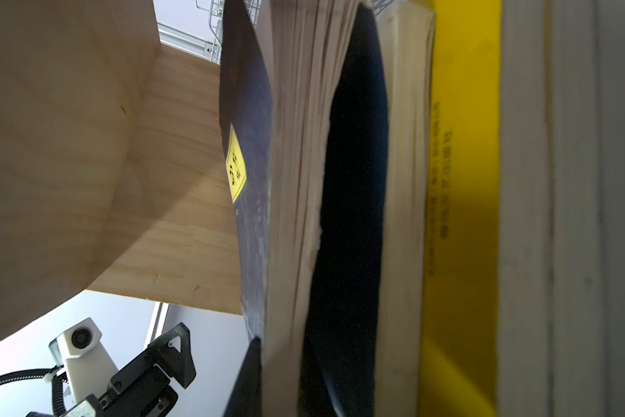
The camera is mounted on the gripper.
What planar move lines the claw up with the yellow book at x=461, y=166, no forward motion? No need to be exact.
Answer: 5 cm right; 6 cm up
